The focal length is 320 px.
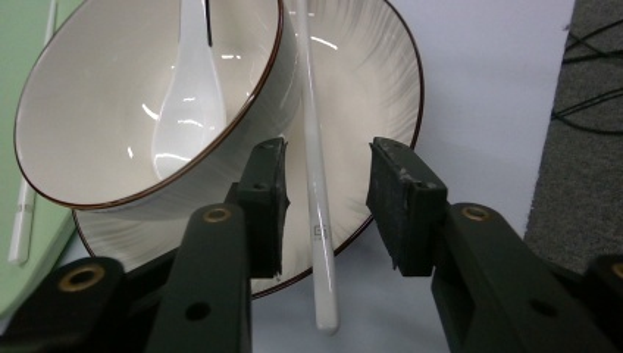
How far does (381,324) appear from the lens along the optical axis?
127 mm

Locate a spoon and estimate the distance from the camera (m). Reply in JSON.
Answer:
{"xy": [187, 96], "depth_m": 0.149}

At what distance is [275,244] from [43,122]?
11.9 cm

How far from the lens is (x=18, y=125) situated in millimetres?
124

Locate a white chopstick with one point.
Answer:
(315,177)

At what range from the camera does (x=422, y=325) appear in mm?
123

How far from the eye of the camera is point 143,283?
0.227ft

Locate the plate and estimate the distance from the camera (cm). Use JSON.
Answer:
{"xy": [382, 88], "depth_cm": 15.2}

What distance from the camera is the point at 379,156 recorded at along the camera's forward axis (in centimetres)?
9.6

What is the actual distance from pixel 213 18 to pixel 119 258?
0.376 feet

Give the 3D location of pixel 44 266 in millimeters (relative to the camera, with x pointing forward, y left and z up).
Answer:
(184, 154, -53)

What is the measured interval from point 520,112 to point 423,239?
103 mm

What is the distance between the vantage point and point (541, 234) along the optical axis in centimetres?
71.0

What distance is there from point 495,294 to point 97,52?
178 mm

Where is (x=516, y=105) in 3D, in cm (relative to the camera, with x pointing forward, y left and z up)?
(14.5, -9.4, 3.2)

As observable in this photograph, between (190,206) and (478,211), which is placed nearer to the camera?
(478,211)

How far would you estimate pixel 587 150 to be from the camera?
0.741 metres

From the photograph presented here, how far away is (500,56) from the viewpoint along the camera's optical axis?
15.6 cm

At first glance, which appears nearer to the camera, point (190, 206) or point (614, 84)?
point (190, 206)

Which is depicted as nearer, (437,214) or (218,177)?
(437,214)

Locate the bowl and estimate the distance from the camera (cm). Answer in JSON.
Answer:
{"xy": [88, 124], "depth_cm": 14.3}
